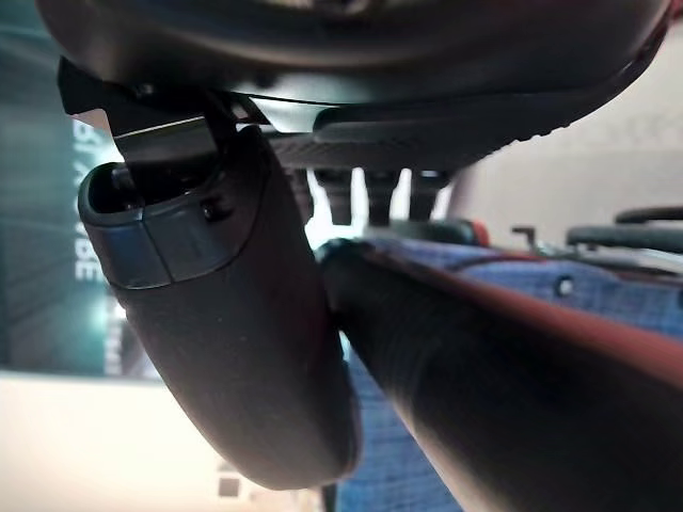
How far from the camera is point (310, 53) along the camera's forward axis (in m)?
0.048

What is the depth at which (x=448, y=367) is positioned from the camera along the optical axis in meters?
0.062

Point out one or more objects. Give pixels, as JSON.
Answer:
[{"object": "handle", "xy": [480, 373]}]

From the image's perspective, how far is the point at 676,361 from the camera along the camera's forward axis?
4.9cm

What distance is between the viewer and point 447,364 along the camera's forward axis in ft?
0.206

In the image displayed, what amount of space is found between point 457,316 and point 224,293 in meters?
0.047

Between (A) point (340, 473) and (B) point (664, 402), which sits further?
(A) point (340, 473)

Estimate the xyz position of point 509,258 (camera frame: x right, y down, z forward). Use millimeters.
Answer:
(85, -4, 162)

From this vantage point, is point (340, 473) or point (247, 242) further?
point (340, 473)

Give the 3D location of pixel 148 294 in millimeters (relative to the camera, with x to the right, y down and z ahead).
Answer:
(-35, 5, 58)

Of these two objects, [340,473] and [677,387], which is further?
[340,473]

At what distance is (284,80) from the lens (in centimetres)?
5.3

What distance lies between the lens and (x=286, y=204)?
0.216 ft

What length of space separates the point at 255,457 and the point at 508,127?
90 millimetres

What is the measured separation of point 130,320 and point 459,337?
6.4 cm

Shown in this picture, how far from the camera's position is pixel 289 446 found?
2.98 inches

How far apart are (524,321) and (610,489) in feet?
0.093

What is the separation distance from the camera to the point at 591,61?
0.163 feet
